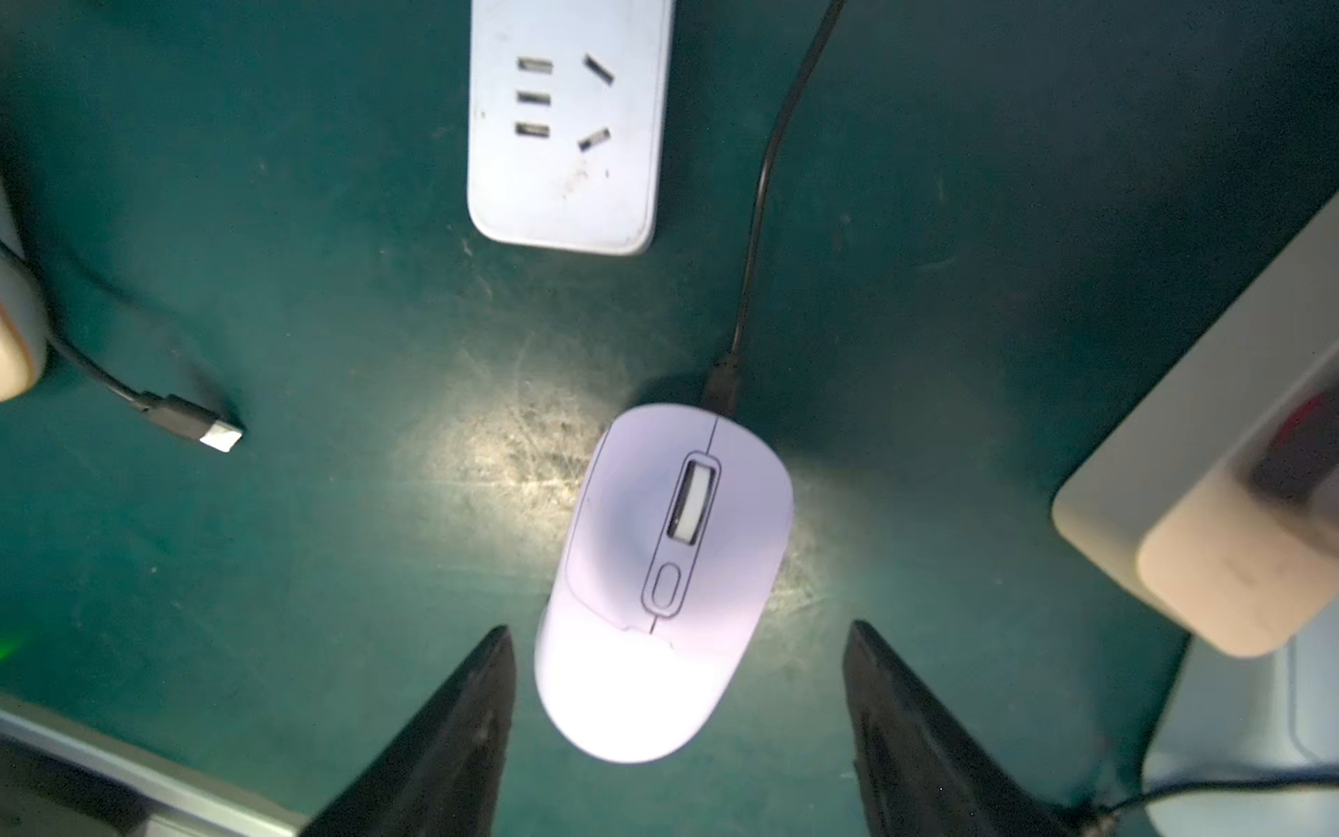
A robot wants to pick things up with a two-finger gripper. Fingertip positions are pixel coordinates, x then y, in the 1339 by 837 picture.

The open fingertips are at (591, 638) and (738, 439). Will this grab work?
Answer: No

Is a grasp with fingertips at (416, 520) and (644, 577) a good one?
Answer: No

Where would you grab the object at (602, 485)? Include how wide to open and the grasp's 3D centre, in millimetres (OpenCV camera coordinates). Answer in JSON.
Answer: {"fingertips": [[542, 501], [779, 585]], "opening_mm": 72, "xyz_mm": [-2, 40, 136]}

